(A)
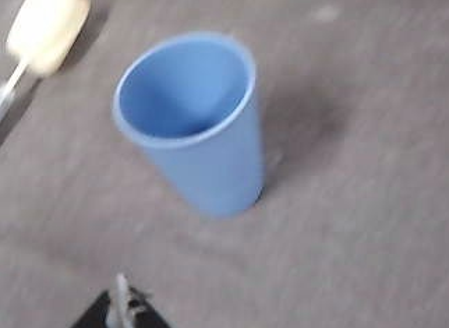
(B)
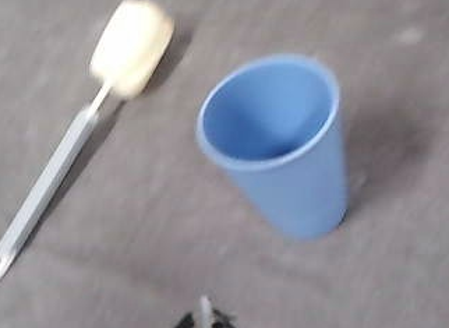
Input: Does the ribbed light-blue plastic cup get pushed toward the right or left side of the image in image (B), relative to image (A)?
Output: right
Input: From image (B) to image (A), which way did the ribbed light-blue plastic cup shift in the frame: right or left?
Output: left
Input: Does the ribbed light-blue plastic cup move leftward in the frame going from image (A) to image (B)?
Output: no
